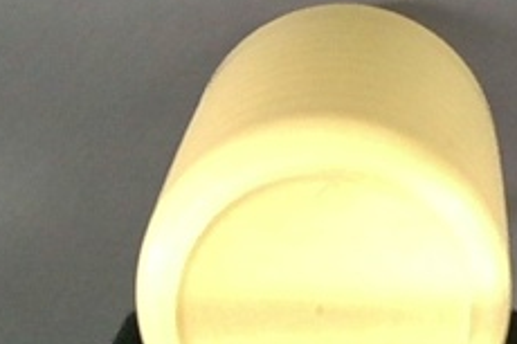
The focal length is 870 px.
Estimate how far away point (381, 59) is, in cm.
16.4
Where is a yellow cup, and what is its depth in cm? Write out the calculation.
Location: (322, 286)
Edge pixels: (144, 239), (506, 239)
Span in the image = 506 - 144 = 362 px
Actual span ~ 5.6 cm
Depth = focal length * actual span / span in the image = 870 * 5.6 / 362 = 13.5 cm
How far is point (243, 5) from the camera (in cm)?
23.4
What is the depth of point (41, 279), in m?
0.249
